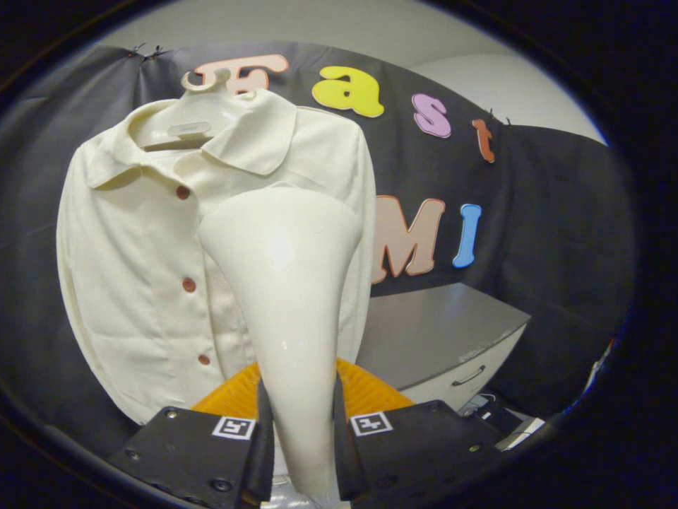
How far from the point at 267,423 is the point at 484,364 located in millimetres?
495

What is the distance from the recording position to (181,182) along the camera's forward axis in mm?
156

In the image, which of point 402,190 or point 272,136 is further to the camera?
point 402,190

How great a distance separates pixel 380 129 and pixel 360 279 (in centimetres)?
59.4

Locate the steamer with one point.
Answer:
[287,283]

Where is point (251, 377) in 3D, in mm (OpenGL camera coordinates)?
(-45, -76, -101)

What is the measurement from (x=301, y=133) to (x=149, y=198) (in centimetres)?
17.2

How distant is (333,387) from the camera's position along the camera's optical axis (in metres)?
0.100

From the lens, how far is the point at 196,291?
187 mm

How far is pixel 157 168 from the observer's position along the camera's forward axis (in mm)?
145

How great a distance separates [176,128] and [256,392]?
269 millimetres

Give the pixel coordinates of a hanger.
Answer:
[192, 123]

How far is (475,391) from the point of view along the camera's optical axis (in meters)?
0.436

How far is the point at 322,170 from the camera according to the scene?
219mm

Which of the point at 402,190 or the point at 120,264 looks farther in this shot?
the point at 402,190

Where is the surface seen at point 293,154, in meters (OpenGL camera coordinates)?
(-0.041, 0.113, -0.204)

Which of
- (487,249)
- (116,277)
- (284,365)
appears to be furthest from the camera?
(487,249)

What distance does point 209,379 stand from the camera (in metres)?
0.196

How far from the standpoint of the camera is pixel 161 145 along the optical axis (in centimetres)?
15.9
